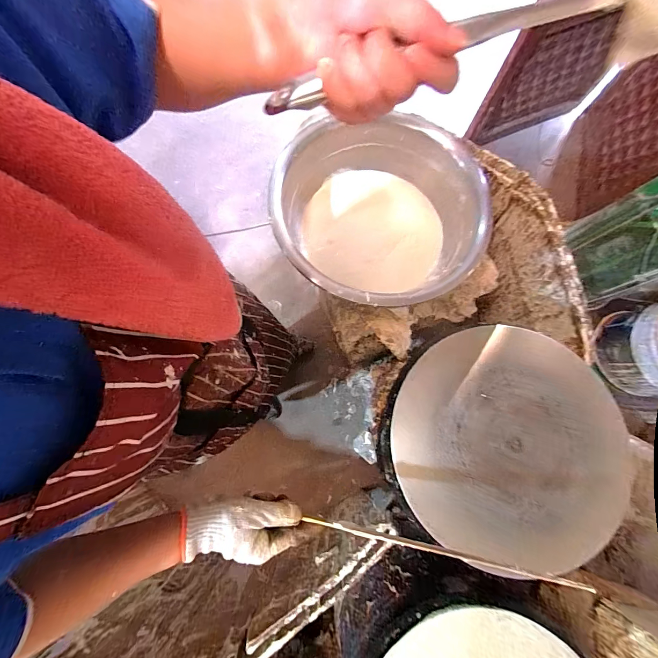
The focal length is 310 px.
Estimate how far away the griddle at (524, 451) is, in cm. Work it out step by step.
Opposite edges: (516, 327), (516, 569)
True size ≈ 39.1 cm
Size in the image = 569 - 327 = 242 px
Distance from the camera = focal length * true size / size in the image = 310 * 39.1 / 242 = 50.1 cm
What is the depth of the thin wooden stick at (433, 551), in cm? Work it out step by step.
Opposite edges: (304, 516), (596, 592)
True size ≈ 34.6 cm
Size in the image = sqrt((596 - 304)^2 + (592 - 516)^2) = 302 px
Distance from the camera = focal length * true size / size in the image = 310 * 34.6 / 302 = 35.5 cm
